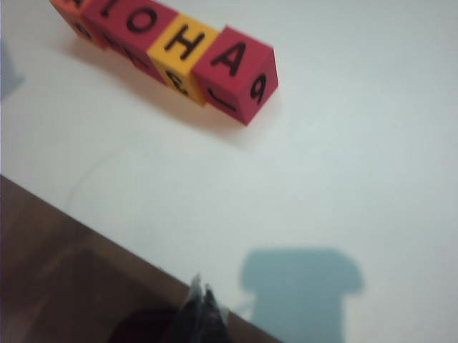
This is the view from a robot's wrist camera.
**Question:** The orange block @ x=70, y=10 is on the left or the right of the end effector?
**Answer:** left

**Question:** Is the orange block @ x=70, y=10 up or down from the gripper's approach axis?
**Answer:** up

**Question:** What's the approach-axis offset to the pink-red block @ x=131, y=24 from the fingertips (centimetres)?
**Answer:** 27.0

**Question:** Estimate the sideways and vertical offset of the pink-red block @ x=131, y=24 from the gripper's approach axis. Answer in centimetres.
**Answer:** 9.3 left / 3.8 up

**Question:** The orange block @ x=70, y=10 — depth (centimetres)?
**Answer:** 33.5

